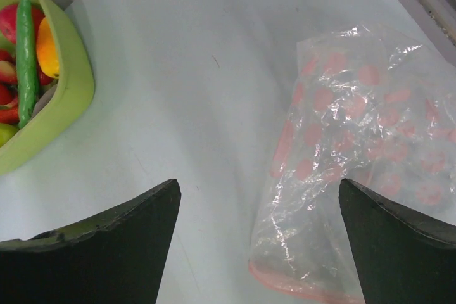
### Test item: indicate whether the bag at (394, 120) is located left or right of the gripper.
right

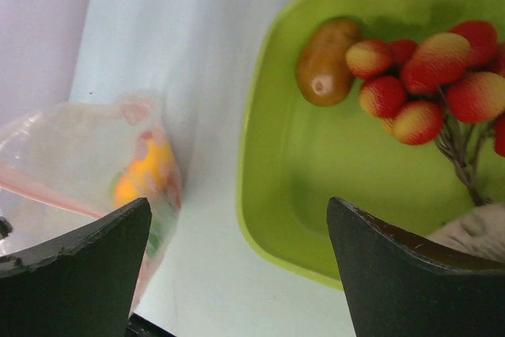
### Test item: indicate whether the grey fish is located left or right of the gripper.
right

